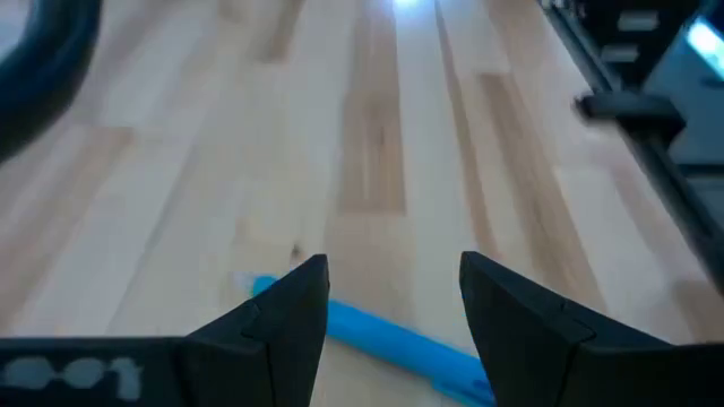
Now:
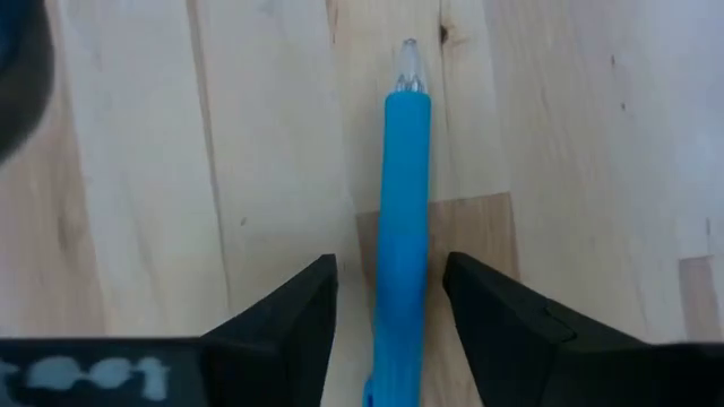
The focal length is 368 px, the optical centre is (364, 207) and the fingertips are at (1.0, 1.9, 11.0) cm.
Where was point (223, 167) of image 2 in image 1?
[133, 292]
